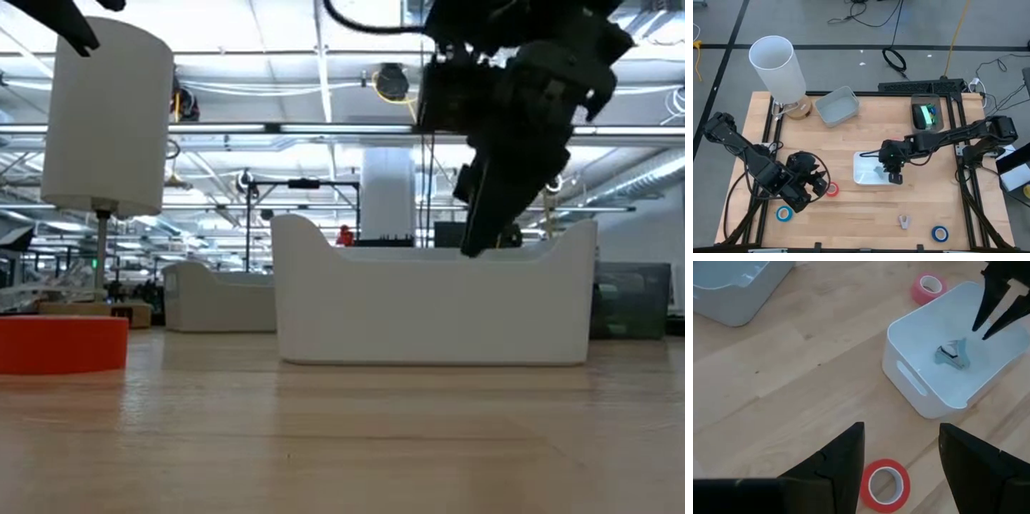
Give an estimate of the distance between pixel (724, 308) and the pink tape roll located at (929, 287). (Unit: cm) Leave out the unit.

33.9

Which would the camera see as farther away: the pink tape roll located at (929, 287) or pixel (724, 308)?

pink tape roll located at (929, 287)

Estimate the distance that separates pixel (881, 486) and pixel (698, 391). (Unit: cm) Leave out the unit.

26.4

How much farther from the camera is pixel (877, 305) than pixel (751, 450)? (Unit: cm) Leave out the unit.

11.7

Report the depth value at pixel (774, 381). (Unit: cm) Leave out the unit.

32.5

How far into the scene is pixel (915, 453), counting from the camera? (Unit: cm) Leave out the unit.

30.9

